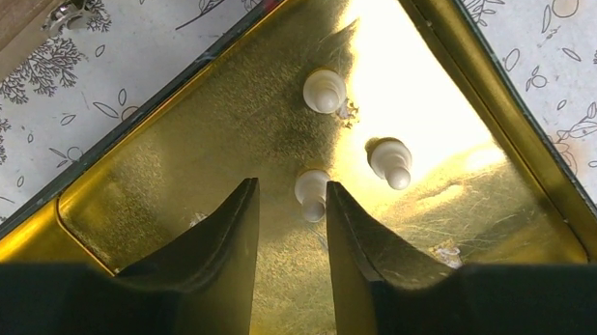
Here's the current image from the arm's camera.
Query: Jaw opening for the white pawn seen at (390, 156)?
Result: 1.5 centimeters
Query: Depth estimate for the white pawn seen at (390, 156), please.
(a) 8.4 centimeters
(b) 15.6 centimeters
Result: (b)
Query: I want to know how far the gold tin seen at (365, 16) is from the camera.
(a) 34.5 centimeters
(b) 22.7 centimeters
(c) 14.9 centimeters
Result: (c)
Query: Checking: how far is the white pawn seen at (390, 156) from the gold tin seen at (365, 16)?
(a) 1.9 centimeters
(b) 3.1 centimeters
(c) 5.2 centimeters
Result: (c)
